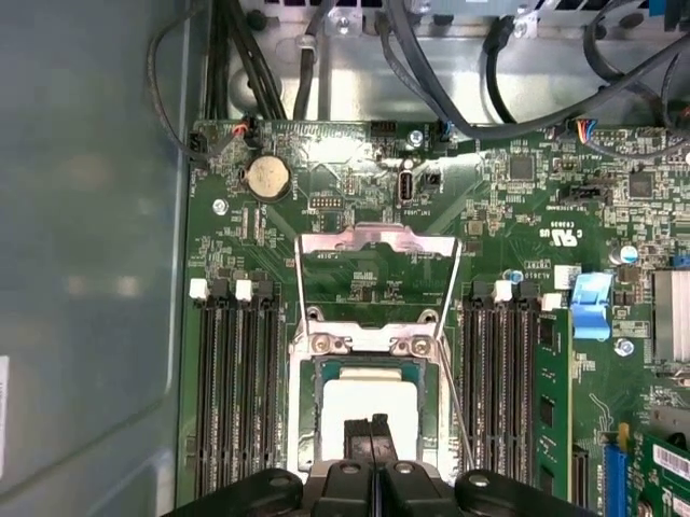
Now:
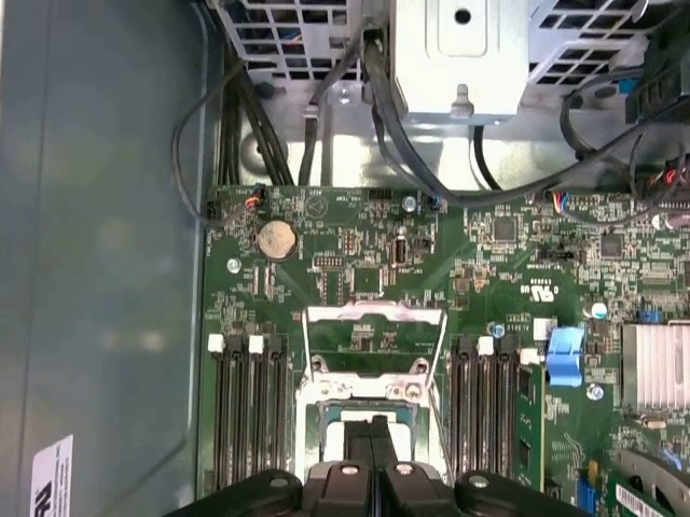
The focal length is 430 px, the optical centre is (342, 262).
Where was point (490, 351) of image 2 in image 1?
[507, 297]
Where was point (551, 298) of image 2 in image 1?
[574, 243]
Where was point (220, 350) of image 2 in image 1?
[204, 297]
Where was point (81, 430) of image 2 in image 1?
[21, 353]
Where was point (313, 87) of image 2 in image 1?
[309, 17]
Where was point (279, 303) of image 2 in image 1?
[271, 248]
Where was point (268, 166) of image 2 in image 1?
[260, 102]
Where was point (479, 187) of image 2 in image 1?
[492, 123]
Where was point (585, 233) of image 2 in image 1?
[612, 171]
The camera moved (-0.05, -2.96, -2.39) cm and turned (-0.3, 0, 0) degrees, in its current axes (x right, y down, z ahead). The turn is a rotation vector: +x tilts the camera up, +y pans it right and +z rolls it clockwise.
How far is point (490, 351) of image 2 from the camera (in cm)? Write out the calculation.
Same point in image 1: (507, 297)
Lens distortion: small
Without the rotation = (507, 297) rotated by (0.3, 0, 0) degrees = (507, 295)
Disparity in y = 295 - 351 = -56 px
Pixels from centre = 295 - 262 = 33 px
Depth = (focal length * move down - pixels from centre * move ahead) / disparity = (430 * (-2.96) - 33 * (-2.39)) / (-56) = (-1272.8 - (-78.87)) / (-56) = -1193.93 / (-56) = 21.3 cm
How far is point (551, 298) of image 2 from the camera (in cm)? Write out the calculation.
Same point in image 1: (574, 243)
Lens distortion: small
Without the rotation = (574, 243) rotated by (0.3, 0, 0) degrees = (574, 241)
Disparity in y = 241 - 298 = -57 px
Pixels from centre = 241 - 262 = -21 px
Depth = (focal length * move down - pixels from centre * move ahead) / disparity = (430 * (-2.96) - (-21) * (-2.39)) / (-57) = (-1272.8 - 50.19) / (-57) = -1322.99 / (-57) = 23.2 cm
